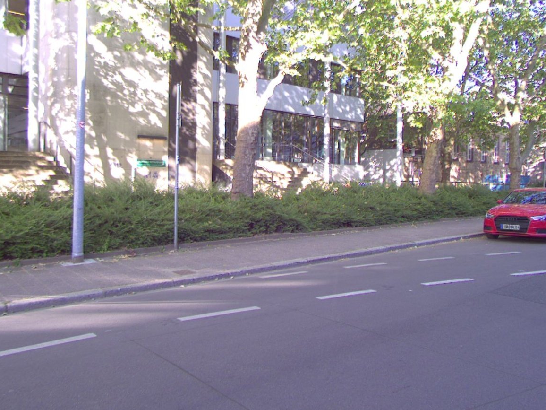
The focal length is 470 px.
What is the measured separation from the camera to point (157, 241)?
362 inches

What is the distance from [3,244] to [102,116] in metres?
9.86

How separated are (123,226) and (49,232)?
54.3 inches

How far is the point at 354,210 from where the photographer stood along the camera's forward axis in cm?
1385

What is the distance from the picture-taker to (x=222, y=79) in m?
21.1

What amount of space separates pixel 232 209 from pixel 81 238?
376 cm

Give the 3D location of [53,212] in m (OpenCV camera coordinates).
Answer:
(-4.05, 0.14, 8.41)

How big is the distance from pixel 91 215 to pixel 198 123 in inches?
423

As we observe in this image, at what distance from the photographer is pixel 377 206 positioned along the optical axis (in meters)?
14.6

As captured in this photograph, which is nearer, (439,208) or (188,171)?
(439,208)

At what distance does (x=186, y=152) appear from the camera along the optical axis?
18.9 meters

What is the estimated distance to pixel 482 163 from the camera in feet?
181

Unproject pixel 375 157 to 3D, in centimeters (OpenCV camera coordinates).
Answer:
(962, -441, 4510)

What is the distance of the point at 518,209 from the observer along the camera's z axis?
1290cm

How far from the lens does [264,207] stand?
11.3m

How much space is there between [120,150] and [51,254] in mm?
9629

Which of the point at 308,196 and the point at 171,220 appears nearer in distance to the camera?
the point at 171,220

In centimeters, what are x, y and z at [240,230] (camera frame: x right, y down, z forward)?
(-75, 54, 1070)

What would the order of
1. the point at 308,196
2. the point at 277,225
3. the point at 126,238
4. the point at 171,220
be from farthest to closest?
the point at 308,196, the point at 277,225, the point at 171,220, the point at 126,238

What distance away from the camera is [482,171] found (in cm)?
5510

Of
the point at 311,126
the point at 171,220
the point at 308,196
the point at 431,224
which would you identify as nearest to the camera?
the point at 171,220

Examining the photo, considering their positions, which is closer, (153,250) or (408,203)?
(153,250)

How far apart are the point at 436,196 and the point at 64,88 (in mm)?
13604
